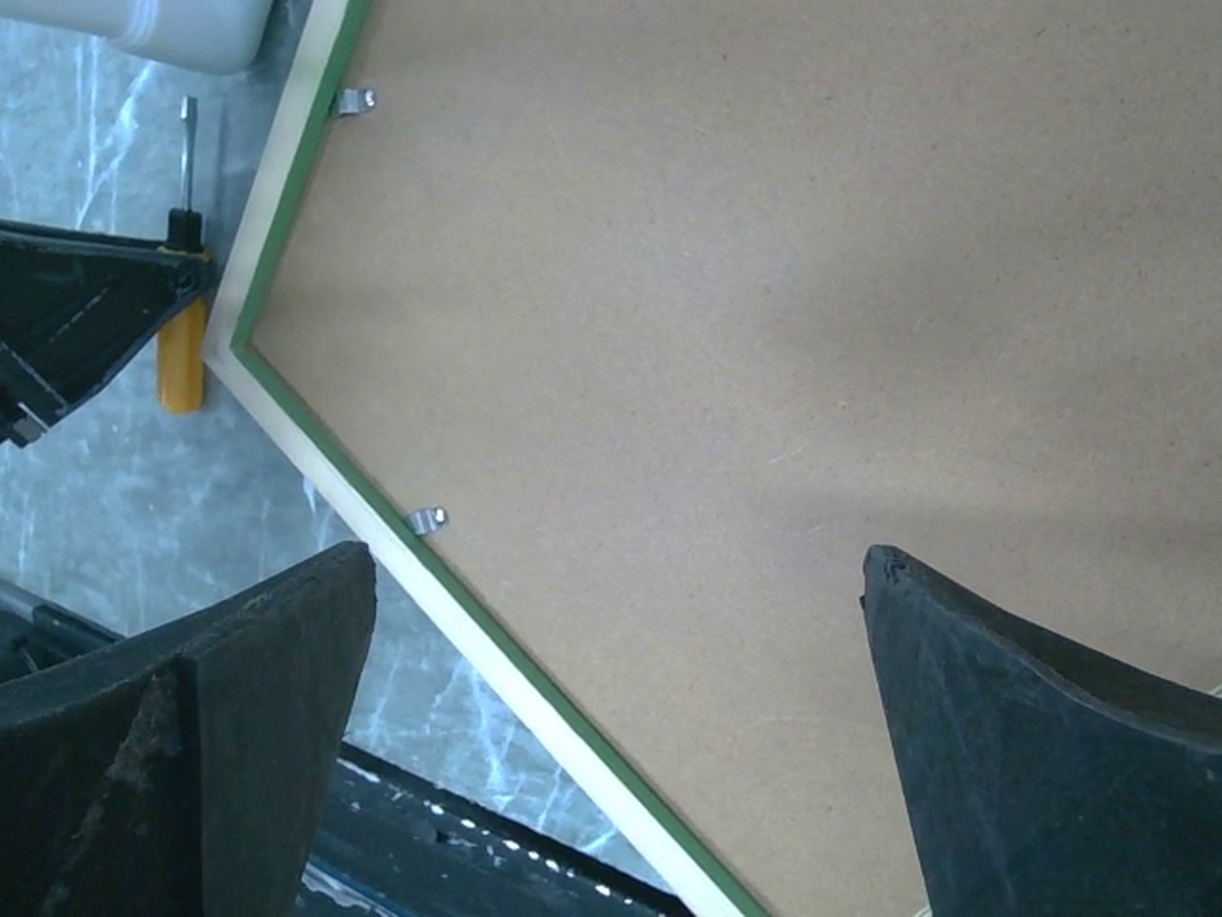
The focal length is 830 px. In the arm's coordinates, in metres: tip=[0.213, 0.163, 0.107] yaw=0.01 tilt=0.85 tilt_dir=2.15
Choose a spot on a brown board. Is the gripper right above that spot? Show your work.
Brown board: pixel (816, 344)
Where the gripper would land: (799, 474)
Error right in the picture ≈ 0.003 m
Error up in the picture ≈ 0.035 m
Picture right, in the arm's axes = (cos(yaw), sin(yaw)) = (cos(0.01), sin(0.01)) = (1.000, 0.010)
Picture up, in the arm's axes = (-sin(yaw), cos(yaw)) = (-0.010, 1.000)
Move = error right · picture right + error up · picture up = 0.003 · (1.000, 0.010) + 0.035 · (-0.010, 1.000) = (0.003, 0.035) m
New position = tip + move = (0.213, 0.163) + (0.003, 0.035) = (0.216, 0.198) m
Length of the move = √(0.003² + 0.035²) = 0.035 m
Lined up (within 0.02 m)? 0.035 ≥ 0.02, so no
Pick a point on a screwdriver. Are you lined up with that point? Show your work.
Screwdriver: pixel (180, 363)
Where the gripper would land: (799, 474)
Error right in the picture ≈ -0.269 m
Error up in the picture ≈ 0.020 m
Picture right, in the arm's axes = (cos(yaw), sin(yaw)) = (cos(0.01), sin(0.01)) = (1.000, 0.010)
Picture up, in the arm's axes = (-sin(yaw), cos(yaw)) = (-0.010, 1.000)
Move = error right · picture right + error up · picture up = -0.269 · (1.000, 0.010) + 0.020 · (-0.010, 1.000) = (-0.269, 0.017) m
New position = tip + move = (0.213, 0.163) + (-0.269, 0.017) = (-0.056, 0.180) m
Length of the move = √((-0.269)² + 0.017²) = 0.270 m
Lined up (within 0.02 m)? 0.270 ≥ 0.02, so no
